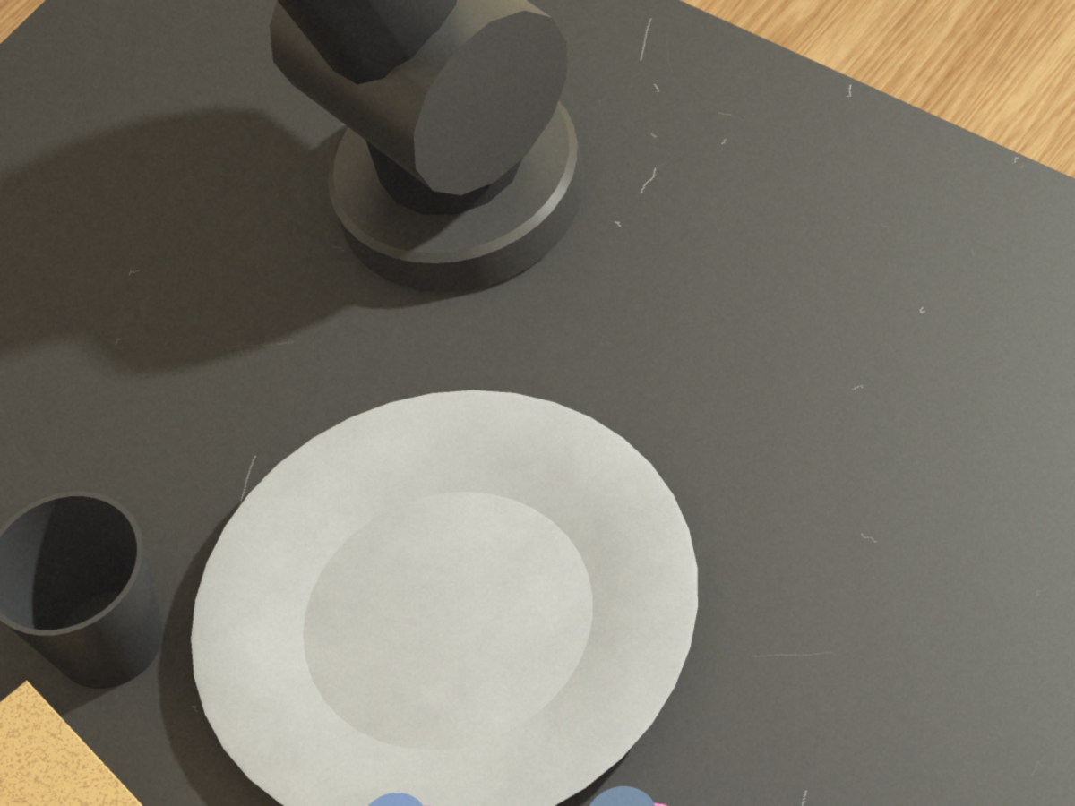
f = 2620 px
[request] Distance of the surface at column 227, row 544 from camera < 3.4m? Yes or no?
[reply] Yes
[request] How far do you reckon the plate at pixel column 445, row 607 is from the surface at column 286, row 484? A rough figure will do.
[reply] 0.1m
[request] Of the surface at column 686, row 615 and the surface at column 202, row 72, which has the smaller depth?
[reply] The surface at column 686, row 615
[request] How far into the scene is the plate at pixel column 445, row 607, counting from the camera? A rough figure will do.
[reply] 1.4m
